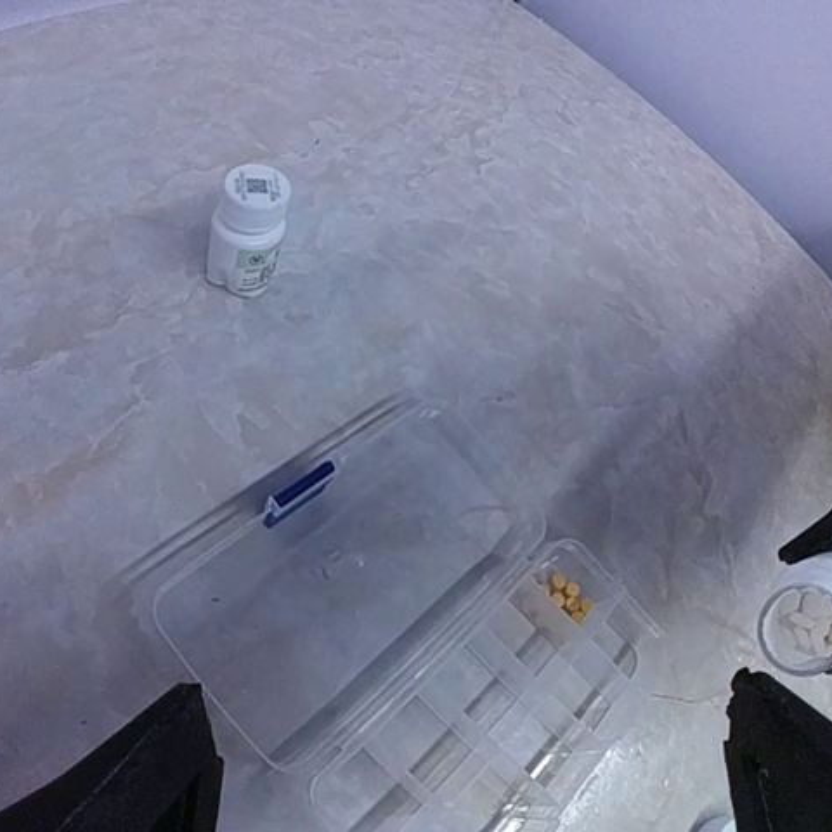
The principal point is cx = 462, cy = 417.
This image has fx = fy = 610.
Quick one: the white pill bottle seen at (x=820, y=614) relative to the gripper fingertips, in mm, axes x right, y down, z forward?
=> 90, 0, 39
